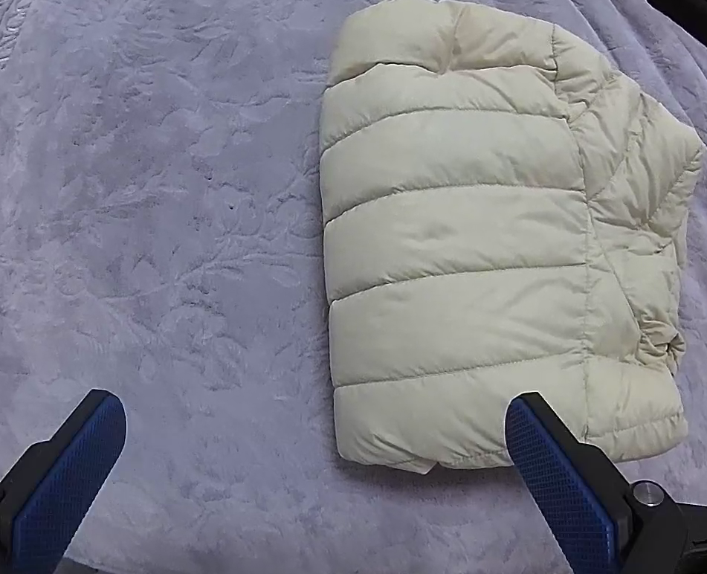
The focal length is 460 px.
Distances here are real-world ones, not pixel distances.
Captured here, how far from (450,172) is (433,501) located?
19.4cm

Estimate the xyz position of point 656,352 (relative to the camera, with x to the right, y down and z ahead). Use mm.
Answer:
(176, 40, 222)

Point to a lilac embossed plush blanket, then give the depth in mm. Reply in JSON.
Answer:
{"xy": [102, 170], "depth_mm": 292}

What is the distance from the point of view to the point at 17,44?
303mm

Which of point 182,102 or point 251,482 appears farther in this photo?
point 182,102

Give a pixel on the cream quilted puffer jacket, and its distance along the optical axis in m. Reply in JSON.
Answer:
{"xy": [488, 239], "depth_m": 0.213}

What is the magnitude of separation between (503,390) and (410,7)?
0.755 feet

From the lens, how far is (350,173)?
0.238 metres

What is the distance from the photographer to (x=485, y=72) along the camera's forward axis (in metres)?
0.238

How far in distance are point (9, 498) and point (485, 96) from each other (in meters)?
0.262

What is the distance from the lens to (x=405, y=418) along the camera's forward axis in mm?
206

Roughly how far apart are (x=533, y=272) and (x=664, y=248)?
11.4 centimetres

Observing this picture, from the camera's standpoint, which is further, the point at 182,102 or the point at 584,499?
the point at 182,102

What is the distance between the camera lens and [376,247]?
22.3 cm

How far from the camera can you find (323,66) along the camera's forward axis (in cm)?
32.3

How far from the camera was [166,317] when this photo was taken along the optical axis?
0.276m

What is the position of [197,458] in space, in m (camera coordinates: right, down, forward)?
(-0.095, 0.108, 0.259)

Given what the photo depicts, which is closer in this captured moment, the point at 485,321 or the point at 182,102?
the point at 485,321

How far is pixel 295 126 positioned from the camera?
31.1 cm
